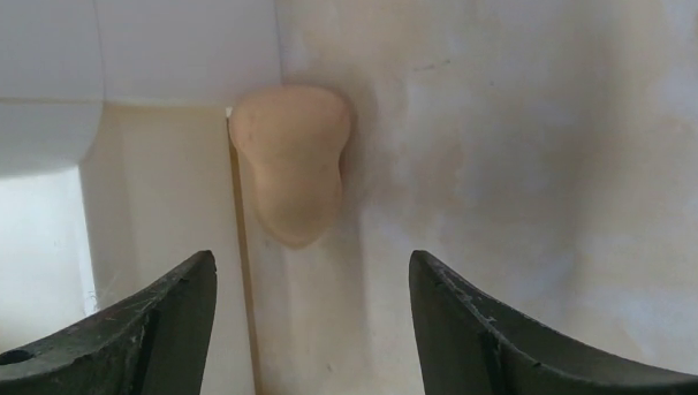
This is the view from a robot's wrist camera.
> As seen in the photo, which lies farther from the camera: the point at column 574, row 119 or the point at column 251, row 311? Answer in a sentence.
Checking the point at column 574, row 119 against the point at column 251, row 311, the farther from the camera turns out to be the point at column 251, row 311.
> depth of the point at column 354, row 28
Answer in a sentence.
The distance between the camera and the point at column 354, row 28 comes out to 169 mm.
> I'm checking: the point at column 353, row 261 further than 400 mm from the camera?
No.
> I'm wondering how far the point at column 335, row 70 is from the point at column 485, row 197. Answer in a sentence.
The actual distance between the point at column 485, row 197 and the point at column 335, row 70 is close to 67 mm.
